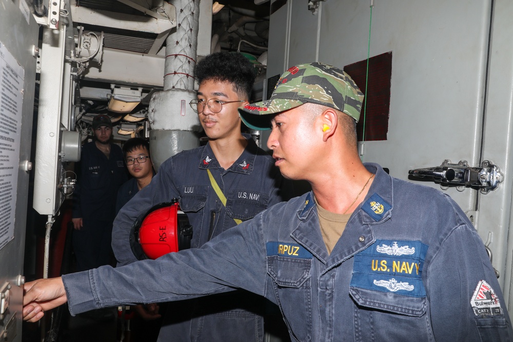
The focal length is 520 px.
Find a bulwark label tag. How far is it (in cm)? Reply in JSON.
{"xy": [485, 300], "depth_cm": 100.7}
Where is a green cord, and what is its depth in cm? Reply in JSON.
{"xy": [367, 77], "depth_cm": 156.8}
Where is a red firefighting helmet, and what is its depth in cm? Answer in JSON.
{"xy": [160, 232], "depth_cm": 152.2}
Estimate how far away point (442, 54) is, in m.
1.309
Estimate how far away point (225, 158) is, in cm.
168.3
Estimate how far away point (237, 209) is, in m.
1.599
